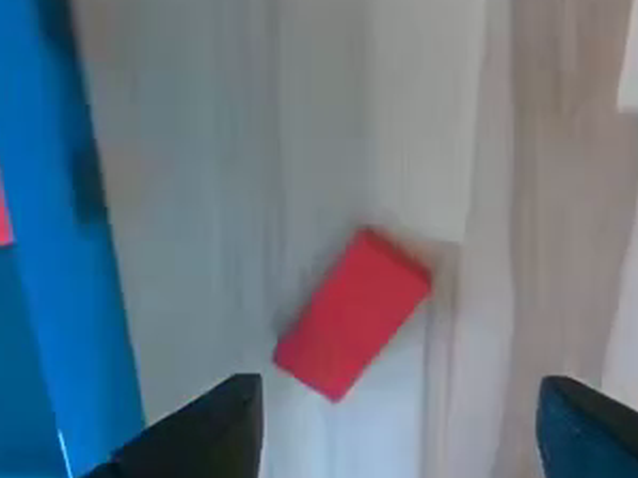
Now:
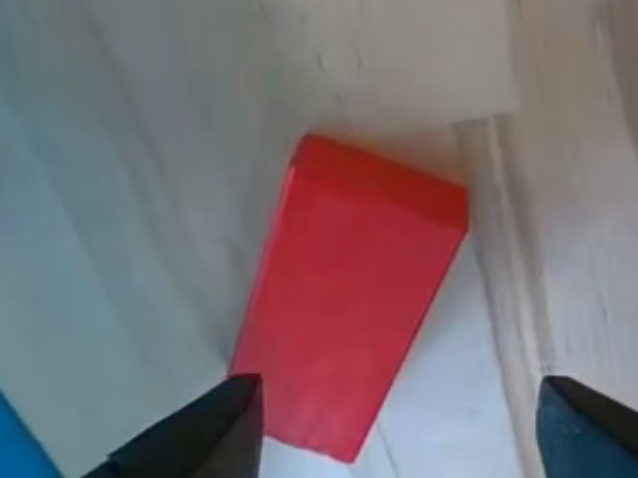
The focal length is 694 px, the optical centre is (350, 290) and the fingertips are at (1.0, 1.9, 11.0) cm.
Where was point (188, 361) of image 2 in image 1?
[255, 335]
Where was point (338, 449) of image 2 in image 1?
[330, 394]
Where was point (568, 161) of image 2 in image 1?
[481, 273]
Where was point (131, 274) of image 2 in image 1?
[243, 276]
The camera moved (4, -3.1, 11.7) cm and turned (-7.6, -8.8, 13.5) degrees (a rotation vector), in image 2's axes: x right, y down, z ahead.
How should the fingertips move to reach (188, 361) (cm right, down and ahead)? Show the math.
Match in image 1: (255, 335)
Lens distortion: small
Without the rotation = (255, 335) rotated by (7.6, 8.8, -13.5) degrees = (364, 252)
Parallax in x = 364 − 188 = 176 px
Pixels from centre = 364 − 350 = 14 px
Depth = (focal length × move right − pixels from centre × move ahead) ÷ parallax = (694 × 4 − 14 × 11.7) ÷ 176 = (2776 − 163.8) ÷ 176 = 2612.2 ÷ 176 = 14.8 cm
Right of the camera = (x − centre x) × depth ÷ focal length = (188 − 350) × 14.8 ÷ 694 = -3.5 cm
Down from the camera = (y − centre y) × depth ÷ focal length = (361 − 290) × 14.8 ÷ 694 = 1.5 cm
From the fingertips = (right, down, depth) − fingertips = (-3.5, 1.5, 14.8) − (1.0, 1.9, 11.0) = (-4.5, -0.4, 3.8) cm
Would closing now pinch that exact spot? no
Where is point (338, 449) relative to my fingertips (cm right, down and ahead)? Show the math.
Match in image 1: (330, 394)
Lens distortion: small
Without the rotation = (330, 394) rotated by (7.6, 8.8, -13.5) degrees = (450, 292)
Parallax in y = 292 − 449 = -157 px
Pixels from centre = 292 − 290 = 2 px
Depth = (focal length × move down − pixels from centre × move ahead) ÷ parallax = (694 × (-3.1) − 2 × 11.7) ÷ (-157) = (-2151.4 − 23.4) ÷ (-157) = -2174.8 ÷ (-157) = 13.9 cm
Right of the camera = (x − centre x) × depth ÷ focal length = (338 − 350) × 13.9 ÷ 694 = -0.2 cm
Down from the camera = (y − centre y) × depth ÷ focal length = (449 − 290) × 13.9 ÷ 694 = 3.2 cm
From the fingertips = (right, down, depth) − fingertips = (-0.2, 3.2, 13.9) − (1.0, 1.9, 11.0) = (-1.2, 1.3, 2.9) cm
Would closing now pinch that exact spot? no
